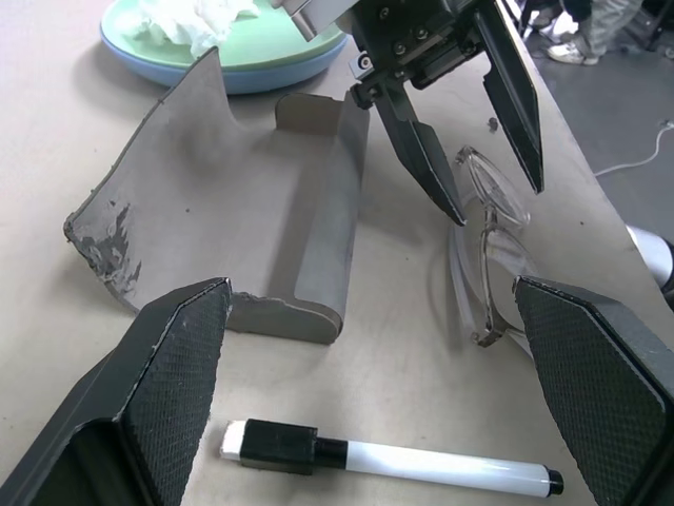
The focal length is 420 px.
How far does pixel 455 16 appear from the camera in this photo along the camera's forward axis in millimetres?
164

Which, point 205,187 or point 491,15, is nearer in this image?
point 491,15

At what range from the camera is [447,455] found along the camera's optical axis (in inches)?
5.06

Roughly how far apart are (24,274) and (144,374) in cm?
15.0

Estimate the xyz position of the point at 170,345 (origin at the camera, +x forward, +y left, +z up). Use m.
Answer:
(0.070, 0.028, -0.015)

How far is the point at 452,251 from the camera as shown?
199 millimetres

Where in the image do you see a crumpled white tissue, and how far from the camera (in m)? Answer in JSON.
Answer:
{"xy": [199, 16], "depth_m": 0.293}

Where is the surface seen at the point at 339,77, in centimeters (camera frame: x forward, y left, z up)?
(30.9, -0.2, 13.4)

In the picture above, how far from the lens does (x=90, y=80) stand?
0.281 meters

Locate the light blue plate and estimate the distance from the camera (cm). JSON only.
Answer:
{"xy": [274, 78], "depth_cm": 26.3}

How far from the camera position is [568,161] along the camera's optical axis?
0.852ft

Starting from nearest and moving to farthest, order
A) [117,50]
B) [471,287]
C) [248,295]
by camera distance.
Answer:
[248,295]
[471,287]
[117,50]

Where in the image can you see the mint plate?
(283, 37)

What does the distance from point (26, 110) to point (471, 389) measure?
0.975 ft

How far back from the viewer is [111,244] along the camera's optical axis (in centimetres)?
14.4

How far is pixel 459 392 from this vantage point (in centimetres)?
15.3

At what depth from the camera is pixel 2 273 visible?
0.560 feet

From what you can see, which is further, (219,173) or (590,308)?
(219,173)

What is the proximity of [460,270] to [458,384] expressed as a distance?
0.185 feet

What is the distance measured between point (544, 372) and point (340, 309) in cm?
7.2
